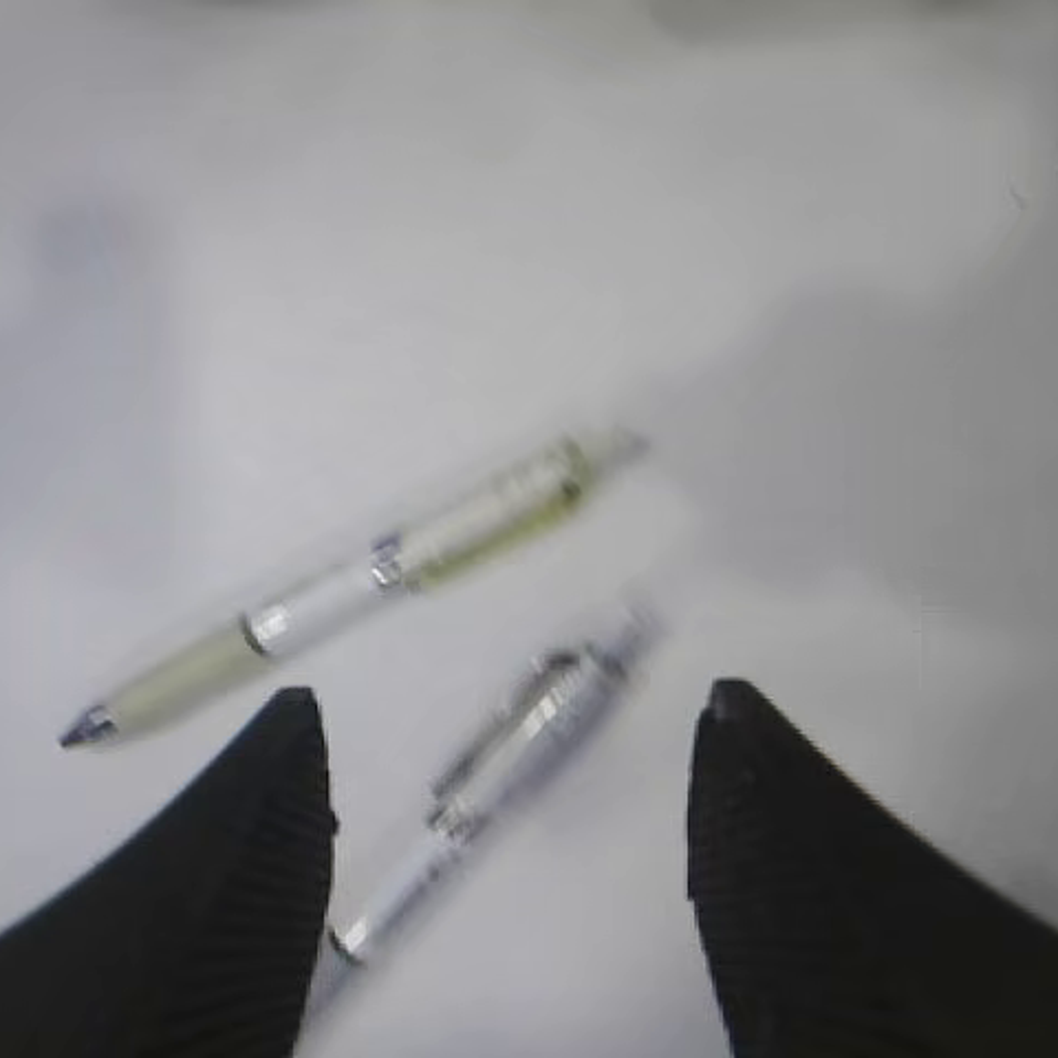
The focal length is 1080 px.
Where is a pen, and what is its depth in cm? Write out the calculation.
Pixel: (541, 490)
Edge pixels: (67, 746), (637, 439)
Size in pixels = sqrt((637 - 67)**2 + (746 - 439)**2) = 647 px
True size ~ 15.3 cm
Distance from the camera = focal length * true size / size in pixels = 1080 * 15.3 / 647 = 25.5 cm
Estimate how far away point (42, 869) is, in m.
0.261
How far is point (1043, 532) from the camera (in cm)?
22.0
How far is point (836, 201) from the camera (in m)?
0.241
